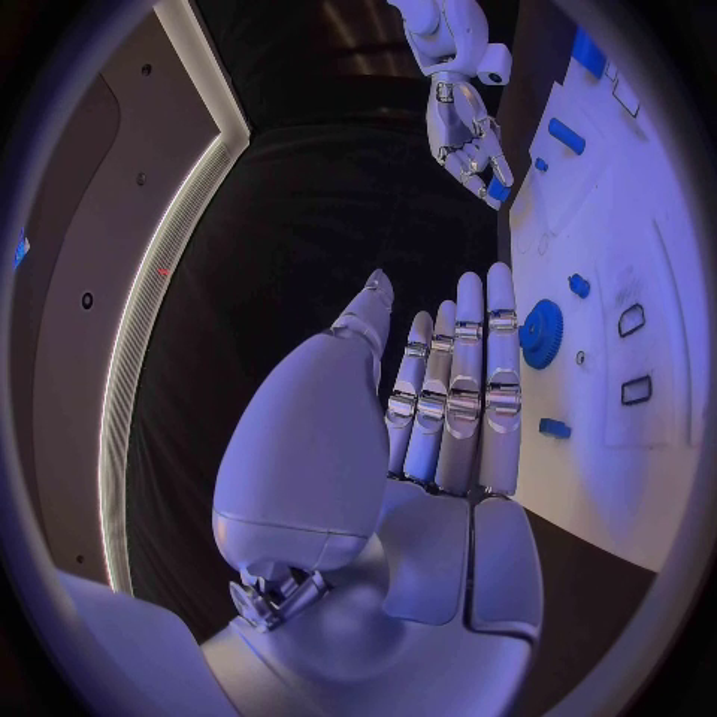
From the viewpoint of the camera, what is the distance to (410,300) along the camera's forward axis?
0.594 meters

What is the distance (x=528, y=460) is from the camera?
0.155m

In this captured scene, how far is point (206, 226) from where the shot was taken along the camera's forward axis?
875 mm

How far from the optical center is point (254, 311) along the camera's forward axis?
26.95 inches

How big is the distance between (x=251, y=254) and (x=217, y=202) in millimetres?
600

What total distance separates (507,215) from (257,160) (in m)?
1.294

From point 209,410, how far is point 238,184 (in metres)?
1.005

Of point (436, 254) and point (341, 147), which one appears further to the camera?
point (341, 147)

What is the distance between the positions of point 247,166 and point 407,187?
990mm

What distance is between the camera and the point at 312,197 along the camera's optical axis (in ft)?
2.395

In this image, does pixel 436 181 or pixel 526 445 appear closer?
pixel 526 445

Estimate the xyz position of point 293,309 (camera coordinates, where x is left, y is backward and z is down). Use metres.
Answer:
(0.231, -0.653, -0.130)

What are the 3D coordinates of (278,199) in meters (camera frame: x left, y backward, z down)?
(0.380, -0.769, -0.576)

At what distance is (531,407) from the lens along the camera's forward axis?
0.173 m

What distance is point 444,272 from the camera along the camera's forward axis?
0.593 metres

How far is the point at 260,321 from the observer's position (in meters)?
0.671

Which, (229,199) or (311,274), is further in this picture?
(229,199)

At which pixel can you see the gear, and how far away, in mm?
[541, 333], 160 mm
